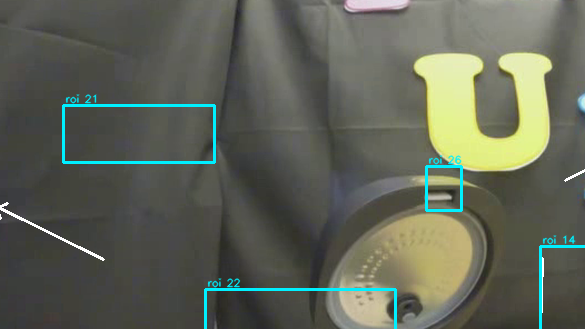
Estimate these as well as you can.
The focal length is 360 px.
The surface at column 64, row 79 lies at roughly 59.5 centimeters from the camera.
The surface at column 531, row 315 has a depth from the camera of 64.6 centimeters.
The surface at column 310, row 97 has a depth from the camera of 89.2 centimeters.
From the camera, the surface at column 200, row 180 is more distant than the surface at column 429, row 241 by 53.5 centimeters.
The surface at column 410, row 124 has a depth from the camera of 79.7 centimeters.
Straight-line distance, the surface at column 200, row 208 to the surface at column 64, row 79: 48.8 centimeters.
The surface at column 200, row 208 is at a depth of 88.4 centimeters.
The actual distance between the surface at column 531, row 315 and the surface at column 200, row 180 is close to 92.1 centimeters.
